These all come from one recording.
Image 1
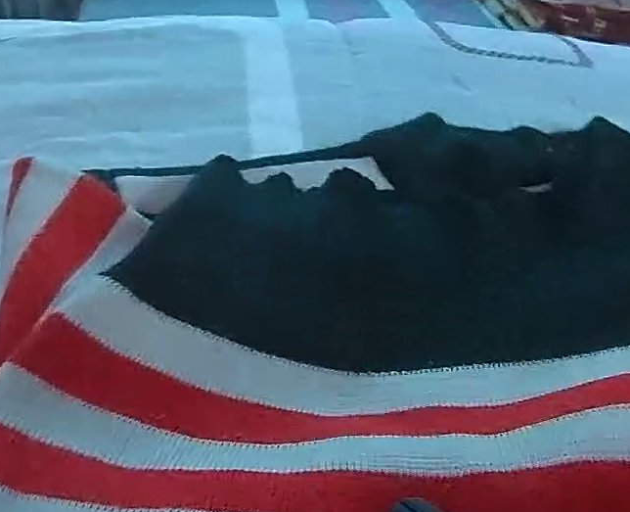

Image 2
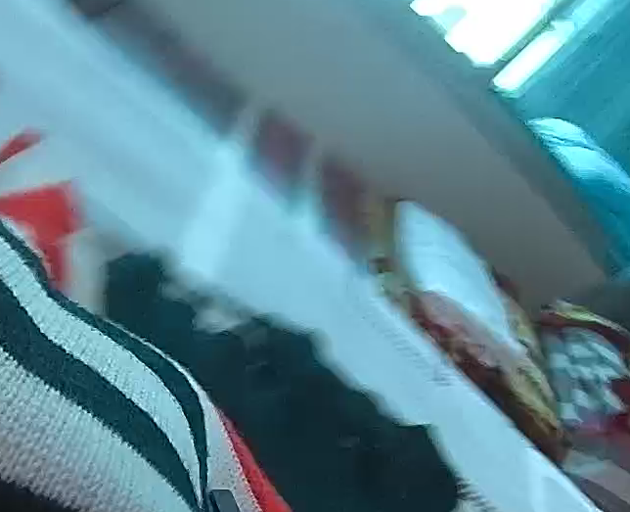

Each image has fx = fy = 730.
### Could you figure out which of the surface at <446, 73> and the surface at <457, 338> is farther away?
My answer is the surface at <446, 73>.

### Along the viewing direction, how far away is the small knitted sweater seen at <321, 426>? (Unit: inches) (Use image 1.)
It's roughly 6.9 inches from the lens.

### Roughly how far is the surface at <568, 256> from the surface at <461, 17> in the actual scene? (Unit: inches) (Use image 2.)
Straight line: 30.7 inches.

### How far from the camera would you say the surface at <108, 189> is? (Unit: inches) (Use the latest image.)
It's 13.6 inches away.

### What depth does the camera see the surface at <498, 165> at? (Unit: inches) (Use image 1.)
Its depth is about 12.4 inches.

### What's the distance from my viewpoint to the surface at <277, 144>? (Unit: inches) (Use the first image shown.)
The surface at <277, 144> sits about 13.1 inches away.

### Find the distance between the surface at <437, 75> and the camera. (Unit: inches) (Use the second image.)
Somewhere near 76.8 inches.

